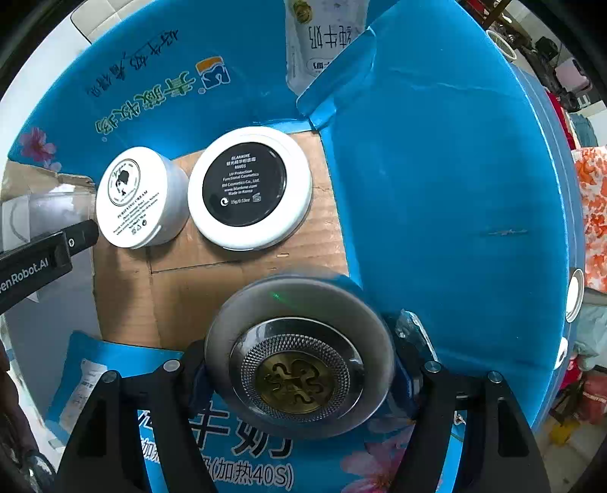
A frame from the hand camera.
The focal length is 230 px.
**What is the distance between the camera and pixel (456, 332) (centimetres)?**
about 8.0cm

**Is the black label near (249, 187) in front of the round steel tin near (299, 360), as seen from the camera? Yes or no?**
no

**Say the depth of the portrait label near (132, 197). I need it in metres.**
about 0.110m

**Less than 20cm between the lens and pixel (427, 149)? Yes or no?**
yes

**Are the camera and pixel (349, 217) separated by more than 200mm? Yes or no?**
no

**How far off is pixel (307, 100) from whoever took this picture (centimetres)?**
about 11.6cm

